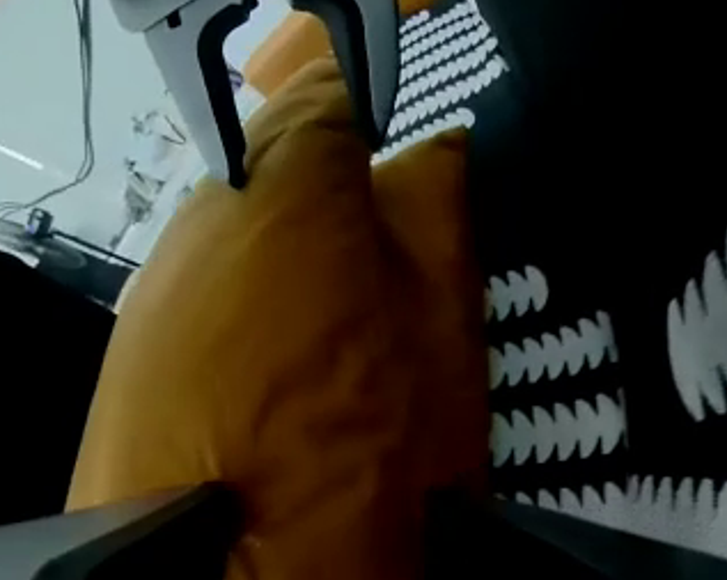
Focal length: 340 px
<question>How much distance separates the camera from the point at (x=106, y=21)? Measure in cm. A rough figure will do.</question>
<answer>121 cm.</answer>
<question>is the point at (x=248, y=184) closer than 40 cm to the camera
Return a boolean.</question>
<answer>True</answer>
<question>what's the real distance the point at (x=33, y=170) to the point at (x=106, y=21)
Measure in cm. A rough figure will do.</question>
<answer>160 cm.</answer>
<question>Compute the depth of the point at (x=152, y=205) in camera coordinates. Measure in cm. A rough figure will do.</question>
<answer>220 cm.</answer>
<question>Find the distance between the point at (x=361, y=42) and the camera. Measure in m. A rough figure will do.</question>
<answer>0.15 m.</answer>
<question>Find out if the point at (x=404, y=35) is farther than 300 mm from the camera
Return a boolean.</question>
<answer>True</answer>
